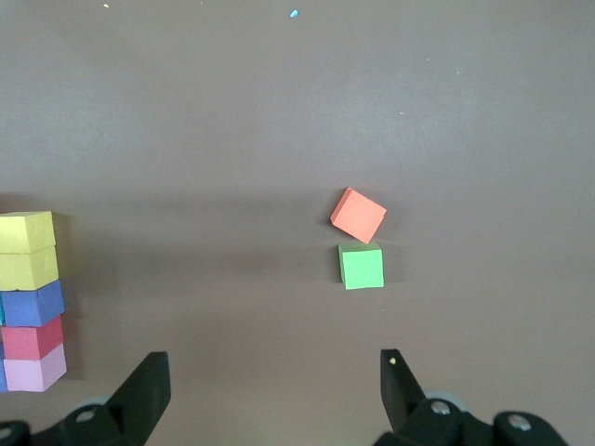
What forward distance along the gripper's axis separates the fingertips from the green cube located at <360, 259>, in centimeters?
approximately 37.4 cm
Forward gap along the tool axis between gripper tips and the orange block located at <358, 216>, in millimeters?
approximately 369 mm
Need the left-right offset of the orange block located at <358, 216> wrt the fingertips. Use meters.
right: 0.100 m
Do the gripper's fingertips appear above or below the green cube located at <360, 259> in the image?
below
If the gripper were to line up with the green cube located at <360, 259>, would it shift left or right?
right
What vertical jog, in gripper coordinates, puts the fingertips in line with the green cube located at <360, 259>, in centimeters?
down: 3.7 cm
